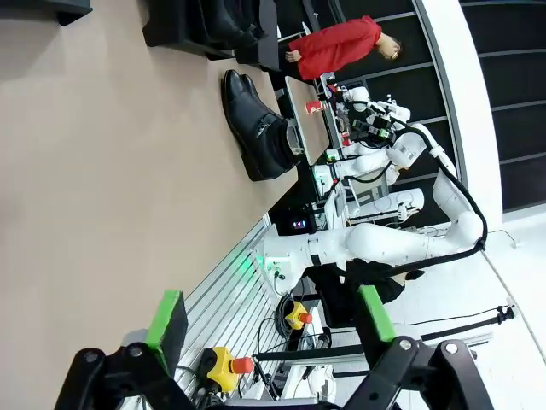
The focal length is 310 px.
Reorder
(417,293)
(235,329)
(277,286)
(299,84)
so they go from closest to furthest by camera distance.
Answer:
(235,329) < (277,286) < (299,84) < (417,293)

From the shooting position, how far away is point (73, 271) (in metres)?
0.262

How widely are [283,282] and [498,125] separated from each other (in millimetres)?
4743

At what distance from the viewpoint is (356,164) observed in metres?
2.066

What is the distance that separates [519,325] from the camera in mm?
2233

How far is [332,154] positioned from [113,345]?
272.1cm

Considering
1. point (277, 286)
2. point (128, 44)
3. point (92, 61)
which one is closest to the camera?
point (92, 61)

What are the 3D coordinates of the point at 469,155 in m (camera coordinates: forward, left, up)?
(4.103, -3.075, 0.841)

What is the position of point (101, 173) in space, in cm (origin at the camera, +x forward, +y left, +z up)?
(31.8, 19.8, 4.2)

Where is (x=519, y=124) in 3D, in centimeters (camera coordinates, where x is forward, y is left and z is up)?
(364.9, -392.7, 135.6)

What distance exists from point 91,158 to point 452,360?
1.197 feet

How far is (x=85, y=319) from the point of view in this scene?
0.856 ft

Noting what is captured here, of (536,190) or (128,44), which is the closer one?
(128,44)

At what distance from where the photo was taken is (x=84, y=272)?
275 mm

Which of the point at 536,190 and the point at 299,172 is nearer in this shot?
the point at 299,172

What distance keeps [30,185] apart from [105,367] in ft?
0.768

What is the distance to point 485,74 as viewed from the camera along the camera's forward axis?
11.877 feet

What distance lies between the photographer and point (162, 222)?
16.10 inches

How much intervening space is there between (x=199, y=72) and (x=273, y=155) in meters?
0.245

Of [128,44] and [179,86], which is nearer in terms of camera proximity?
[128,44]

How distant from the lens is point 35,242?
22.5cm

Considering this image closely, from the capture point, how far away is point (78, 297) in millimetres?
260

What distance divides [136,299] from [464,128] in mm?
5011
